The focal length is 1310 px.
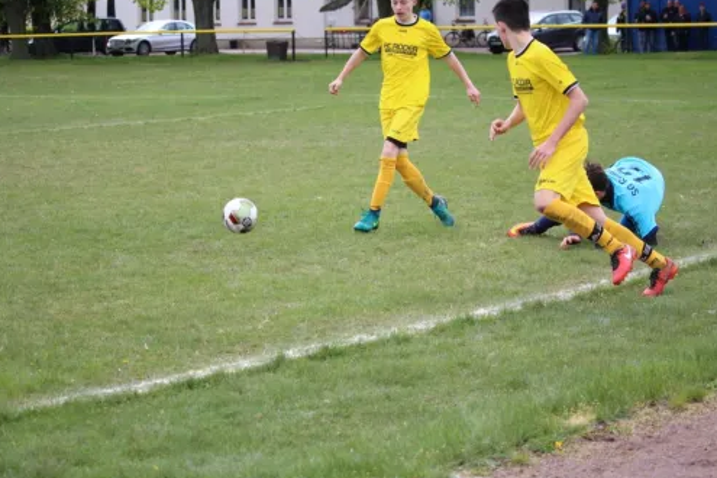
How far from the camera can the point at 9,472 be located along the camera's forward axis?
543 centimetres

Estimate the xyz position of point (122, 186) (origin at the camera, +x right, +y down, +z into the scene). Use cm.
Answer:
(-258, -58, 1441)

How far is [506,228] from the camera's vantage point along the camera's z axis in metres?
11.4

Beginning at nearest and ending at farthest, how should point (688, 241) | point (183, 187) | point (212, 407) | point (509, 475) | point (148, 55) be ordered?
point (509, 475) → point (212, 407) → point (688, 241) → point (183, 187) → point (148, 55)

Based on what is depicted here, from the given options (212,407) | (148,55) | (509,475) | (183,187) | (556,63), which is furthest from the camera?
(148,55)

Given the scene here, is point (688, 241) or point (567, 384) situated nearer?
point (567, 384)

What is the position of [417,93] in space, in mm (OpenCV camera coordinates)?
(524, -1284, 11562)

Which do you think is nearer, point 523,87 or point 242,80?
point 523,87

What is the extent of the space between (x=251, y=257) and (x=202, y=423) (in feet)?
14.4

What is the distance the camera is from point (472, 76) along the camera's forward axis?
34550 mm

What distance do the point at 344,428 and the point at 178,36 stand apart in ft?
182

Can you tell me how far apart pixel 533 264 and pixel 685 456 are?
468cm

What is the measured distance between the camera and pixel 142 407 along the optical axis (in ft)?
20.9

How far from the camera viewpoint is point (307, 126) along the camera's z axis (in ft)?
68.3

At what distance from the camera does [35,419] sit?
6.20 metres

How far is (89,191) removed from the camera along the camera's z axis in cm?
1397

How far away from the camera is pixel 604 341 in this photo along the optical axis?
7393mm

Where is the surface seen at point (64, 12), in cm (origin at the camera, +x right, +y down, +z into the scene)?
(-1274, -982, 5704)

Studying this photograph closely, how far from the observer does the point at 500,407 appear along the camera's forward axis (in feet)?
19.6

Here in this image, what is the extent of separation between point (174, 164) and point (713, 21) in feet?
121

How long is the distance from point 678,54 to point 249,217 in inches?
1350

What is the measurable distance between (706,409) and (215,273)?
466cm

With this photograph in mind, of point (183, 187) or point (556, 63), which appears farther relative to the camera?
point (183, 187)
